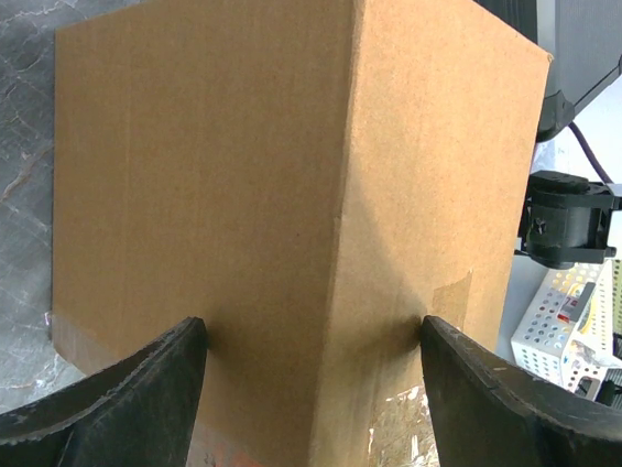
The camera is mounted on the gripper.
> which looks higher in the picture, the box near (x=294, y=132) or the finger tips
the box near (x=294, y=132)
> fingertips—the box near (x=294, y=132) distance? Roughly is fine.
6 centimeters
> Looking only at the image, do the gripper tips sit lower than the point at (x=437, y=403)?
no
